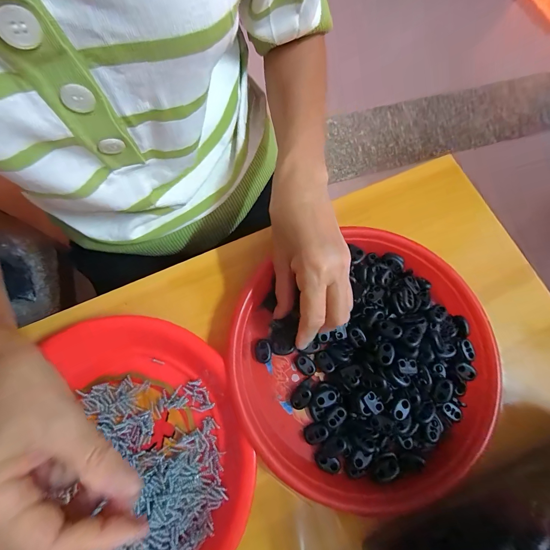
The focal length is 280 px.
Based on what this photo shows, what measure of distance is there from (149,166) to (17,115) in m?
0.092

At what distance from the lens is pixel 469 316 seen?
0.272 meters

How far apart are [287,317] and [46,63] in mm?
242

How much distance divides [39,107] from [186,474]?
28.3 centimetres

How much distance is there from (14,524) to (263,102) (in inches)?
16.39

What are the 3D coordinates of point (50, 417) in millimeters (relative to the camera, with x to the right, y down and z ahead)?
(-126, 80, 159)

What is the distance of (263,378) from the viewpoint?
26.7cm

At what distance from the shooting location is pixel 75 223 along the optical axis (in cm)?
30.6

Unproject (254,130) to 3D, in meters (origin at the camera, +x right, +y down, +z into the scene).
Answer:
(-0.024, -0.169, 0.333)

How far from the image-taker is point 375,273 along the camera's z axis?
275mm

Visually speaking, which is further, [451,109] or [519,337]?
[451,109]

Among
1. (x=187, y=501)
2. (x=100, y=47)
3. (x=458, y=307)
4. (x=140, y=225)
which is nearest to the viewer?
(x=100, y=47)

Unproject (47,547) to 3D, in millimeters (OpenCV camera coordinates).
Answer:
(-106, 127, 133)

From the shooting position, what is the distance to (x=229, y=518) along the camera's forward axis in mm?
224

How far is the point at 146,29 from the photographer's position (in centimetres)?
15.2

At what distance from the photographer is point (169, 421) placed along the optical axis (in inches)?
10.03

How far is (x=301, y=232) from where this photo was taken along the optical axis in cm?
21.6

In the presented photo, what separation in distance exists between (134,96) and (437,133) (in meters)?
1.122

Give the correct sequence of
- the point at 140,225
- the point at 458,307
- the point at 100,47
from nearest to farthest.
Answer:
the point at 100,47 → the point at 458,307 → the point at 140,225

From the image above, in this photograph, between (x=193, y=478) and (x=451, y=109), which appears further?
(x=451, y=109)

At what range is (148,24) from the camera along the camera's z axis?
15.1 centimetres

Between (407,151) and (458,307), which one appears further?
(407,151)

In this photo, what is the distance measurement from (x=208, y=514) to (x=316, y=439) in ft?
0.349
